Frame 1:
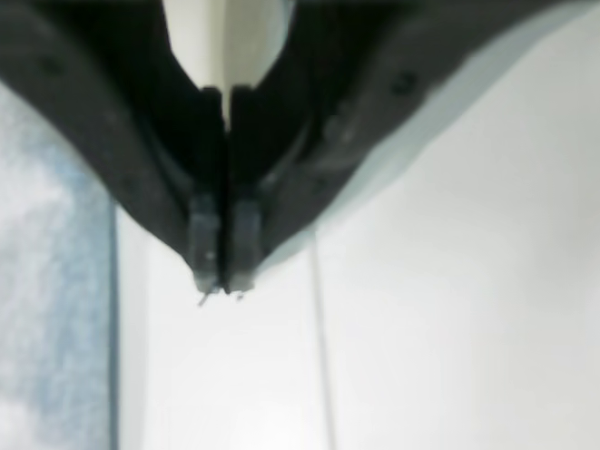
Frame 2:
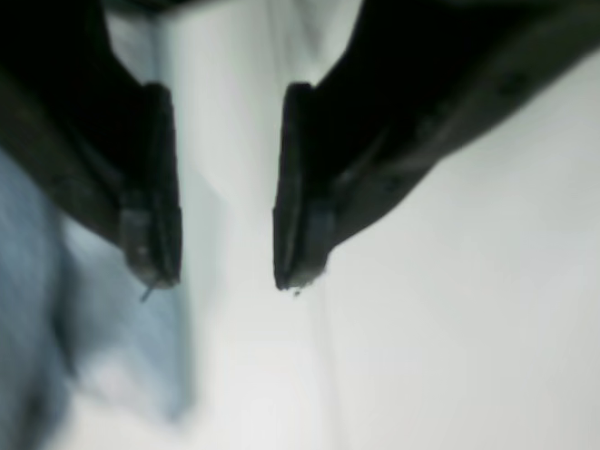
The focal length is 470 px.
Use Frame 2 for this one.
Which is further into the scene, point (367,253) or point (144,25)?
point (144,25)

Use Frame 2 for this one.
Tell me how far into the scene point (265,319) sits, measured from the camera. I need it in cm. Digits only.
19.6

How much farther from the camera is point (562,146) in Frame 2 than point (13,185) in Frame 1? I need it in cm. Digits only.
3.2

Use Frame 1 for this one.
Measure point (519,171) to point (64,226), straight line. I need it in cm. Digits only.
10.2

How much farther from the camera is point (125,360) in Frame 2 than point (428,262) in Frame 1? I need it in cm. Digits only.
13.0

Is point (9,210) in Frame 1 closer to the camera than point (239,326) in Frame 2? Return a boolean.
True

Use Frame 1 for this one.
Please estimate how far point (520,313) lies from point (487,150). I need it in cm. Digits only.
2.7

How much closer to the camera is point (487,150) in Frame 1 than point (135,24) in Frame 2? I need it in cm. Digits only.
11.7

